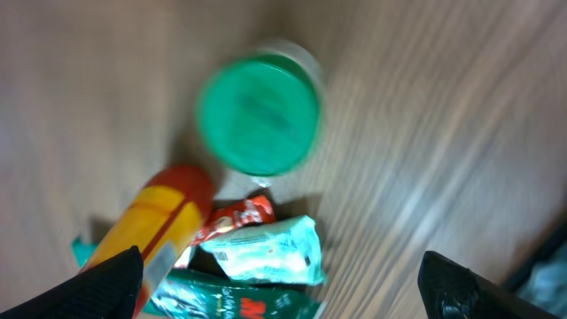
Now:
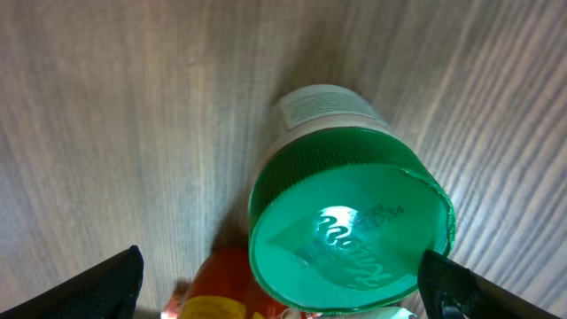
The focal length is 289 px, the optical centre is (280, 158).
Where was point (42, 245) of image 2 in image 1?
[29, 156]
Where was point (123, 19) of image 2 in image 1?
out of view
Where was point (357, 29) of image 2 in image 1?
out of view
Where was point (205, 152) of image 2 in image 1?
[165, 80]
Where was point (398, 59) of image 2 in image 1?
[303, 15]
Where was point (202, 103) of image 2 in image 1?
[163, 39]
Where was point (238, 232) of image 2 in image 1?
[189, 150]
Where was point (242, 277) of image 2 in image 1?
[186, 179]
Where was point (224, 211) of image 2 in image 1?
[179, 131]
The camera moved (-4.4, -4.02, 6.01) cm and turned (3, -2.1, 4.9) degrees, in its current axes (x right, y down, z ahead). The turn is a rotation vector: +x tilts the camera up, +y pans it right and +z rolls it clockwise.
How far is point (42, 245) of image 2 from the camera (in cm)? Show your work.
In image 1: (29, 156)
Lens distortion: small
Without the rotation = (29, 156) rotated by (-3, 2.1, -4.9) degrees = (48, 191)
Shift in y = 191 - 245 = -54 px
Pixels from centre = 191 - 158 = 33 px
Depth = (focal length · move down - pixels from centre · move ahead) / shift = (289 · (-4.02) - 33 · 6.01) / (-54) = (-1161.78 - 198.33) / (-54) = -1360.11 / (-54) = 25.2 cm
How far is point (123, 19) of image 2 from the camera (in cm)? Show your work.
In image 1: out of view, so can't triangulate
Depth by eye ≈ 15.5 cm
